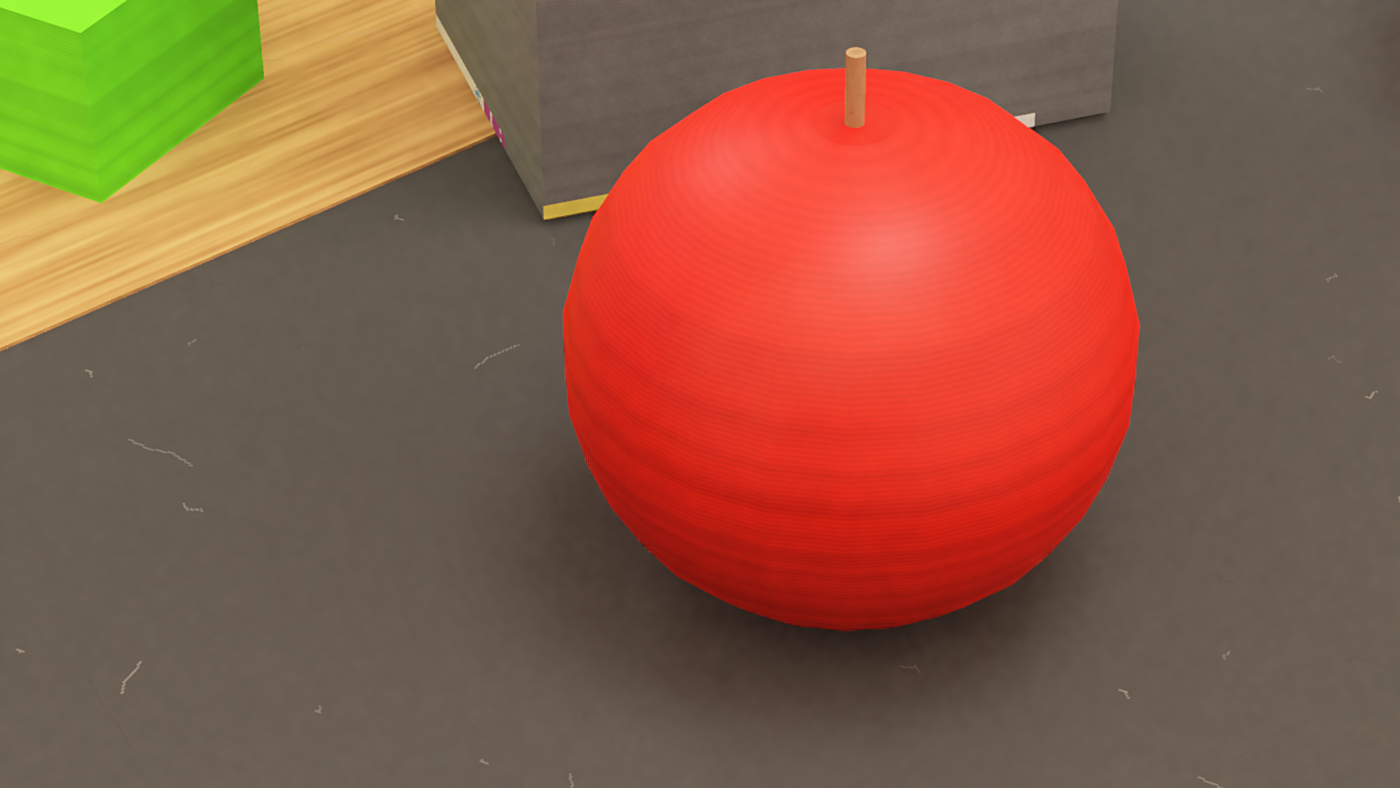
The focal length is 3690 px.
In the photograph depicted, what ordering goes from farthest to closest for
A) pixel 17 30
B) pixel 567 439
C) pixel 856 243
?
pixel 17 30 → pixel 567 439 → pixel 856 243

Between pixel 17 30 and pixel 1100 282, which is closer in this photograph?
pixel 1100 282

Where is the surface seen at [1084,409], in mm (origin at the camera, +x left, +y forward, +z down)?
(-48, 460, 2)

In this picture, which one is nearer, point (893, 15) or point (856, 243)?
point (856, 243)

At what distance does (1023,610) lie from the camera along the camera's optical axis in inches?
19.40

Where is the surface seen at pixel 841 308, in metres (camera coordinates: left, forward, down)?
(-0.017, 0.446, -0.010)

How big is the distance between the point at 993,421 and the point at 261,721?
0.339 feet

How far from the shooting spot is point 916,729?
474 mm

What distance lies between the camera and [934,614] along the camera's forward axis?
47.2cm

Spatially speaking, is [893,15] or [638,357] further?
[893,15]

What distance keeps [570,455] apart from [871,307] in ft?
0.285

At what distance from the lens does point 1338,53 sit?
0.609m

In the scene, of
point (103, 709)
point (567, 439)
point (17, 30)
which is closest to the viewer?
point (103, 709)

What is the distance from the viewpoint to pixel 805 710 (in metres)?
0.477

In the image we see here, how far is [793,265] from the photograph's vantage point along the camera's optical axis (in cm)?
44.8

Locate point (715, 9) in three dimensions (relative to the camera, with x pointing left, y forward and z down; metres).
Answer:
(-0.002, 0.556, -0.058)

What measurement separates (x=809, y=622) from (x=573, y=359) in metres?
0.045

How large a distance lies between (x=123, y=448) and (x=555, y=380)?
63 millimetres

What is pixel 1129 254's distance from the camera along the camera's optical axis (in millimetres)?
561

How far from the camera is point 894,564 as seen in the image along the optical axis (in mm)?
457

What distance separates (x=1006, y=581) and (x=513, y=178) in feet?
0.457

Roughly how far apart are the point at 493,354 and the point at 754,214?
9.7cm

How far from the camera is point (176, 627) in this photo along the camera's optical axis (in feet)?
1.611
